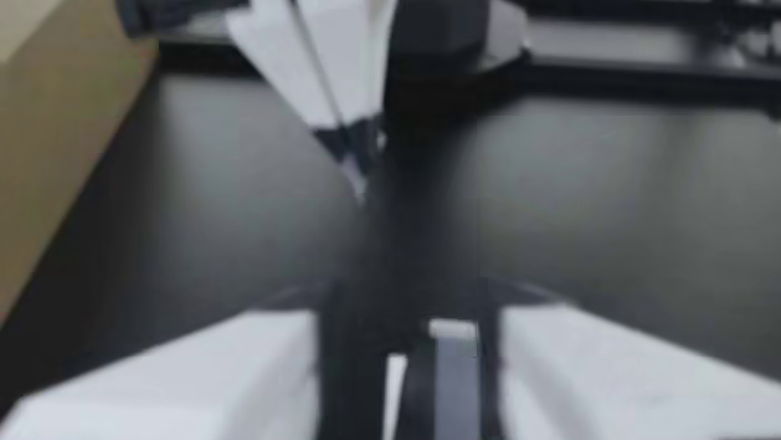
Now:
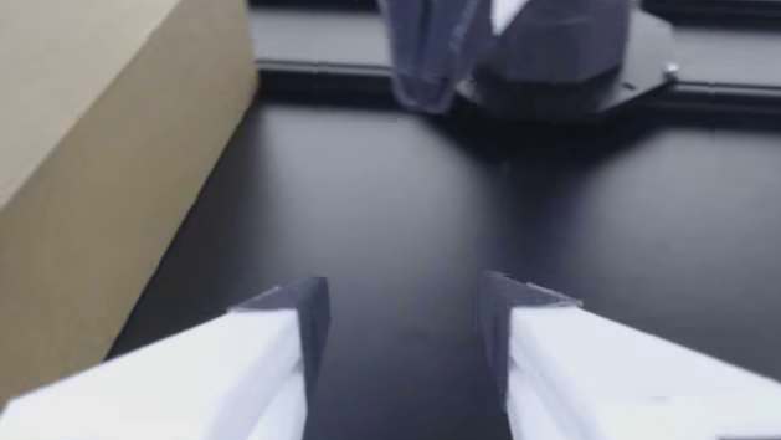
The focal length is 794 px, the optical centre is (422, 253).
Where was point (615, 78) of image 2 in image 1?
[479, 51]
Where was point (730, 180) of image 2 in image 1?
[578, 133]
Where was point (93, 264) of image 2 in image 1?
[20, 193]
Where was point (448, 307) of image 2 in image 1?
[344, 234]
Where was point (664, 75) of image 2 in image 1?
[521, 49]
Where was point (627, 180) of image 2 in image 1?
[493, 134]
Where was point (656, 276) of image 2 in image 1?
[518, 205]
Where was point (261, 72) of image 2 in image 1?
[161, 44]
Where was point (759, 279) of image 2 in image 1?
[602, 205]
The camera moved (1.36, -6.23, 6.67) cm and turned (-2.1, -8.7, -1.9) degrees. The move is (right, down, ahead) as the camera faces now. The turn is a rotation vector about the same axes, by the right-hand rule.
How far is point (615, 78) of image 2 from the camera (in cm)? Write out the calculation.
Same point in image 1: (479, 51)
Lens distortion: small
With the camera's turn undone = (479, 51) rotated by (2.1, 8.7, 1.9) degrees = (611, 19)
Parallax in y = 19 - 78 = -59 px
Pixels from centre = 19 - 253 = -234 px
Depth = (focal length * move down - pixels from centre * move ahead) / parallax = (794 * (-6.23) - (-234) * 6.67) / (-59) = (-4946.62 - (-1560.78)) / (-59) = -3385.84 / (-59) = 57.4 cm
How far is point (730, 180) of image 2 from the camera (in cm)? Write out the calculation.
Same point in image 1: (578, 133)
Lens distortion: small
With the camera's turn undone = (578, 133) rotated by (2.1, 8.7, 1.9) degrees = (714, 105)
Parallax in y = 105 - 180 = -75 px
Pixels from centre = 105 - 253 = -148 px
Depth = (focal length * move down - pixels from centre * move ahead) / parallax = (794 * (-6.23) - (-148) * 6.67) / (-75) = (-4946.62 - (-987.16)) / (-75) = -3959.46 / (-75) = 52.8 cm
